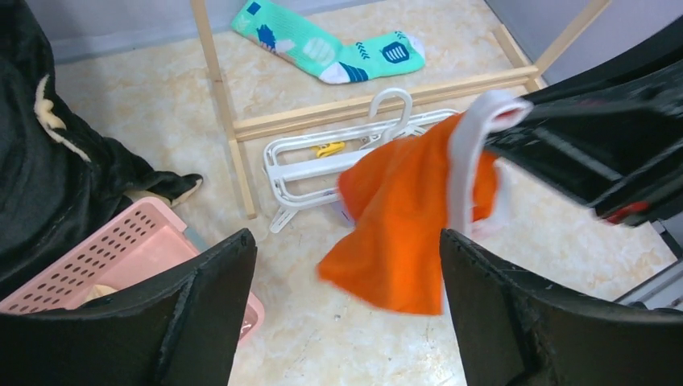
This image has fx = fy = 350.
Q1. Where does the pink basket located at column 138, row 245 sit laterally compared with the fingertips? Reply in plain English.
A1. The lateral shift required before the jaws line up with the pink basket is 28.1 centimeters to the left.

Q2. How far is it from the fingertips to the orange cloth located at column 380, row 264? Reply in plain English.
A2. The straight-line distance between the gripper tips and the orange cloth is 10.0 centimeters.

Q3. Estimate the camera's range to the pink basket. Reply in plain English.
A3. Looking through the camera, the pink basket is about 46.5 centimeters away.

